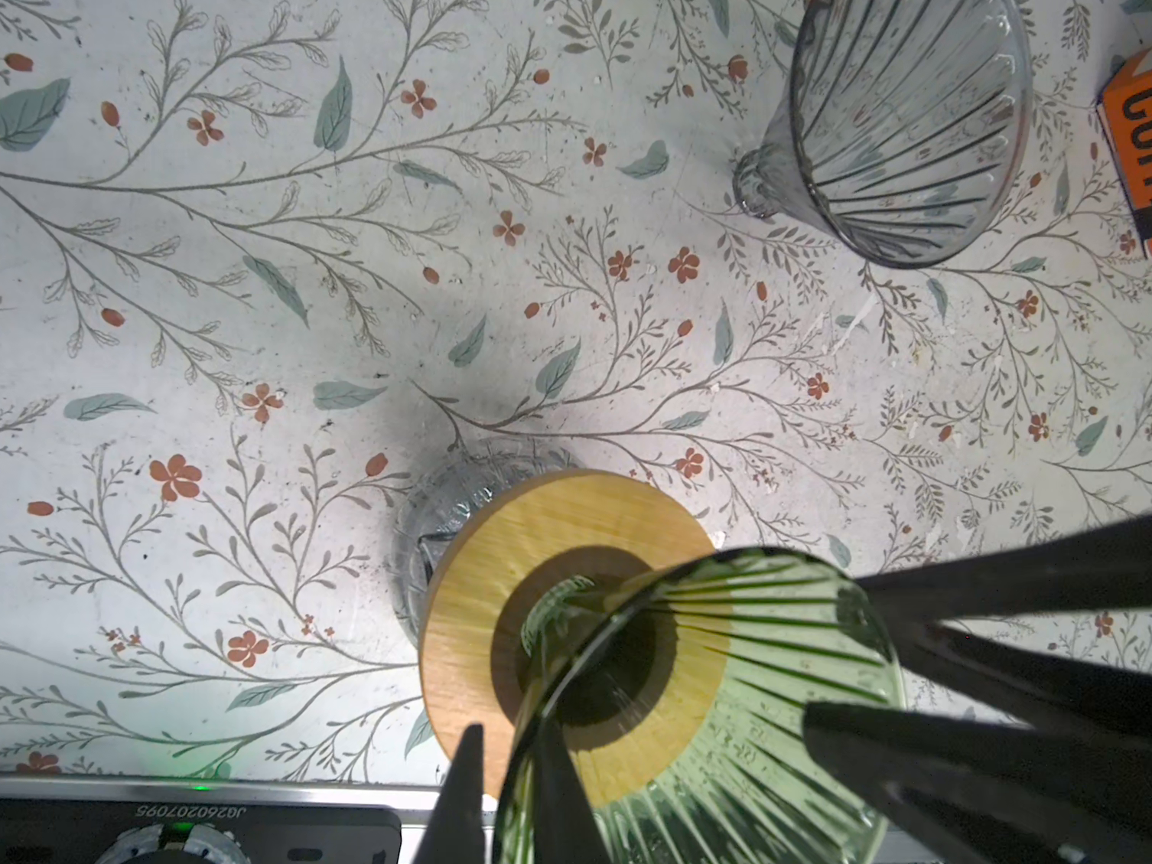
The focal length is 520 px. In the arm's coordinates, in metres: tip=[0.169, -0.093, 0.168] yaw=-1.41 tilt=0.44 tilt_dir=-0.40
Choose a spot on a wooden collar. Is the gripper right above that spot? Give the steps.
Wooden collar: at (512, 557)
Where the gripper would land: (456, 634)
Error right in the picture ~ 0.015 m
Error up in the picture ~ 0.020 m
Picture right, in the arm's axes = (cos(yaw), sin(yaw)) = (cos(-1.41), sin(-1.41)) = (0.160, -0.987)
Picture up, in the arm's axes = (-sin(yaw), cos(yaw)) = (0.987, 0.160)
Move = error right * picture right + error up * picture up = 0.015 * (0.160, -0.987) + 0.020 * (0.987, 0.160) = (0.022, -0.012) m
Goal = tip + move = (0.169, -0.093) + (0.022, -0.012) = (0.191, -0.105) m
Length of the move = sqrt(0.022**2 + (-0.012)**2) = 0.025 m
Lined up (within 0.02 m)? 0.025 >= 0.02, so no
